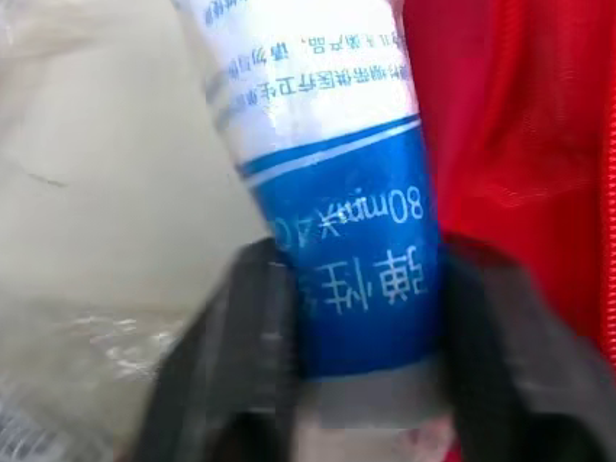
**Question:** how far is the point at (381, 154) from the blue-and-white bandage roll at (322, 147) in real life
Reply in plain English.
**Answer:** 0.8 cm

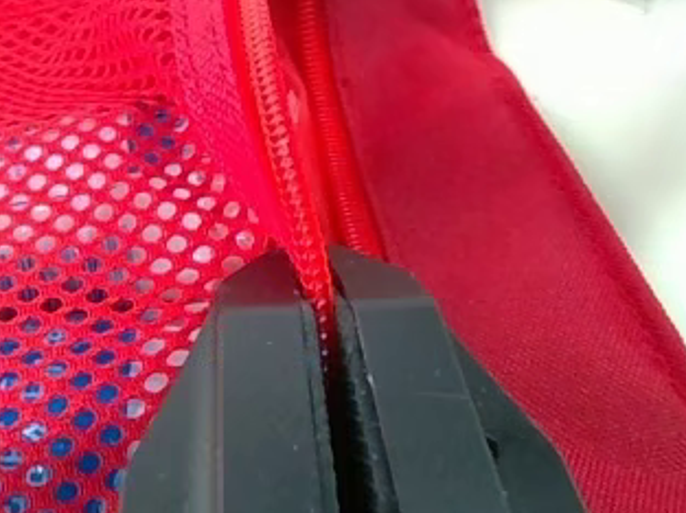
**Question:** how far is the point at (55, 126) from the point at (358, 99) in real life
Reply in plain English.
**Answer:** 5.4 cm

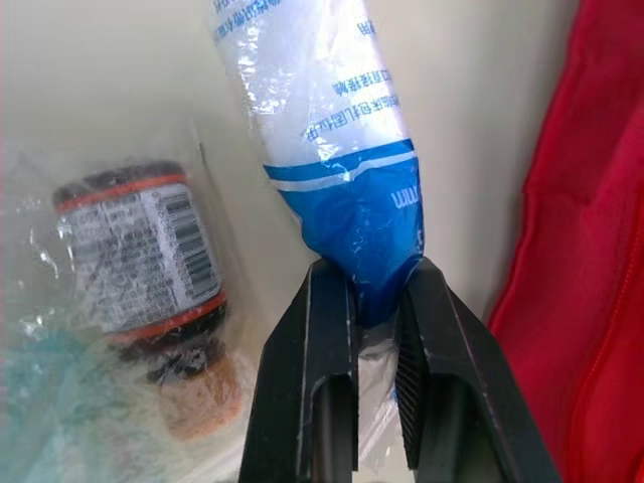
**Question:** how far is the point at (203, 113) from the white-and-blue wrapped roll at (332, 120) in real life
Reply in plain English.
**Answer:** 3.4 cm

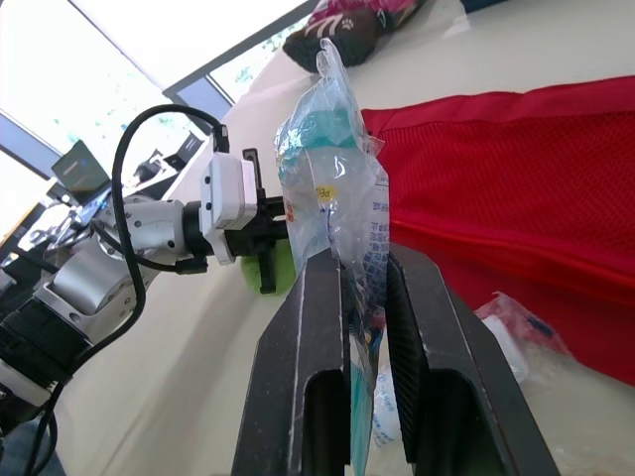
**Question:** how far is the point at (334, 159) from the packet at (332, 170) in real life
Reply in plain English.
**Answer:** 0.3 cm

